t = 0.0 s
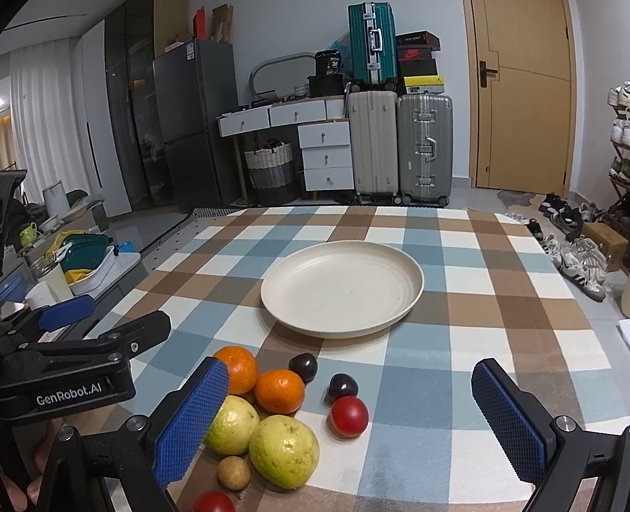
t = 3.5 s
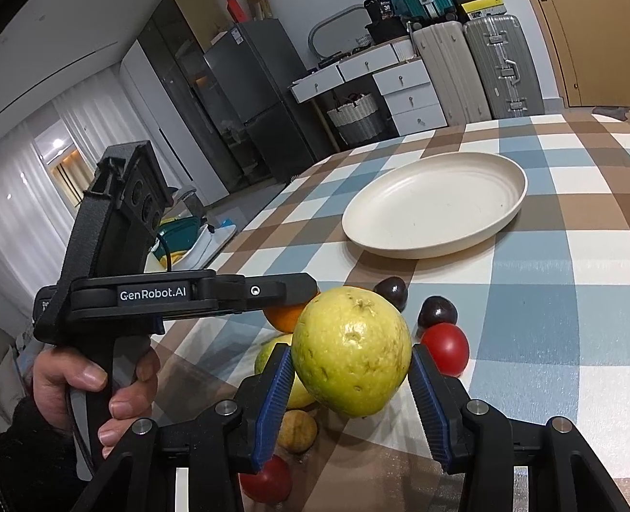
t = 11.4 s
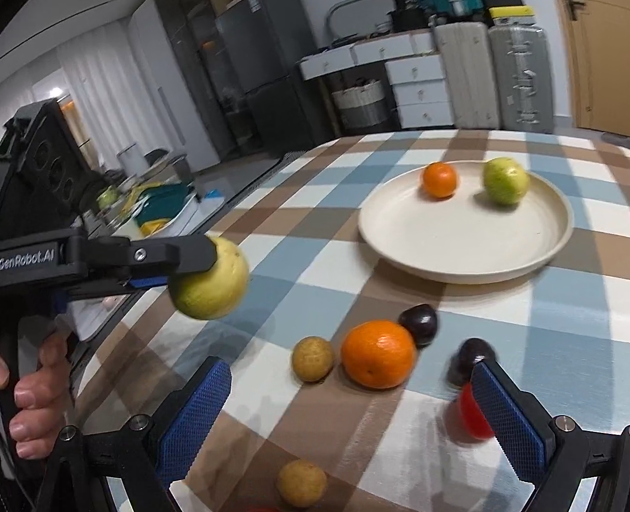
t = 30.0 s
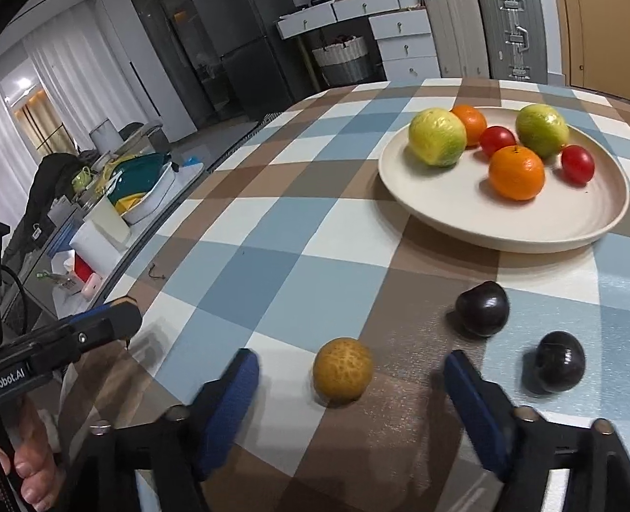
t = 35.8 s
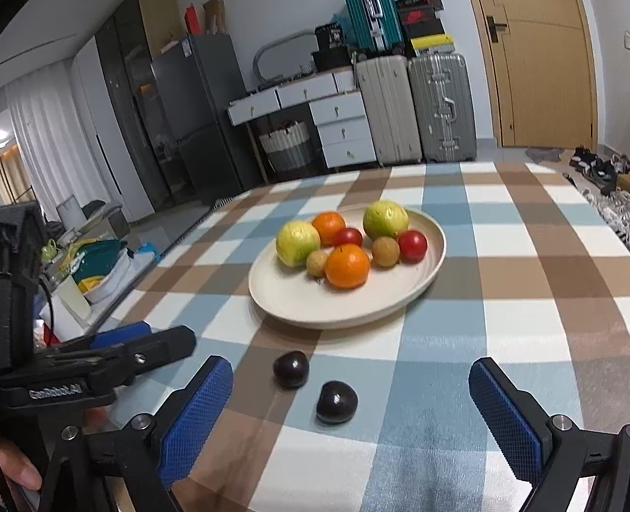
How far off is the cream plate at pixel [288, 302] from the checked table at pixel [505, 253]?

My estimate is 8.7 inches.

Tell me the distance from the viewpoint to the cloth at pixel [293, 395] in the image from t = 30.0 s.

It's roughly 5.5 inches from the lens.

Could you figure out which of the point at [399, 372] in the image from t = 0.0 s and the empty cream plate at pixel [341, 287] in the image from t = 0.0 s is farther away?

The empty cream plate at pixel [341, 287] in the image from t = 0.0 s is the more distant one.

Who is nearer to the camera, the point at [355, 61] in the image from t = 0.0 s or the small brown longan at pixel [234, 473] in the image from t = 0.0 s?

It looks like the small brown longan at pixel [234, 473] in the image from t = 0.0 s is nearer.

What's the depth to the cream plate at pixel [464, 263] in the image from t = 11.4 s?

The depth is 8.3 inches.

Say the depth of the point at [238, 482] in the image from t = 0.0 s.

Looks like 6.2 inches.

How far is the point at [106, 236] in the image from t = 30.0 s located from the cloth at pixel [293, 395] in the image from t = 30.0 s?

I'd say 25.5 inches.

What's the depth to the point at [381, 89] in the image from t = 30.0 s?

Roughly 17.2 inches.

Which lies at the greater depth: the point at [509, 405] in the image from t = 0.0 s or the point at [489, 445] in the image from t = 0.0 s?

Looks like the point at [489, 445] in the image from t = 0.0 s.

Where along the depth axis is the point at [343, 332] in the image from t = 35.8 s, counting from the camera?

The point at [343, 332] in the image from t = 35.8 s sits about 9.1 inches away.

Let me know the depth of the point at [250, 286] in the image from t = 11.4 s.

The point at [250, 286] in the image from t = 11.4 s sits about 11.5 inches away.

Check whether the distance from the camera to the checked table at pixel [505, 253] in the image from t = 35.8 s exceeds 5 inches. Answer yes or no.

yes

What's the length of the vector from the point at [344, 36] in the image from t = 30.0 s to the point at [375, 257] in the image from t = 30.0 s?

It comes to 87.5 inches.

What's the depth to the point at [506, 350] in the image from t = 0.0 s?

Around 9.5 inches.

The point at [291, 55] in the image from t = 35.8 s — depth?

Estimated at 76.6 inches.

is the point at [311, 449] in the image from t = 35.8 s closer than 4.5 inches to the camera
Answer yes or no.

no

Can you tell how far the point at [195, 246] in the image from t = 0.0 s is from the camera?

The camera is 22.7 inches from the point at [195, 246] in the image from t = 0.0 s.

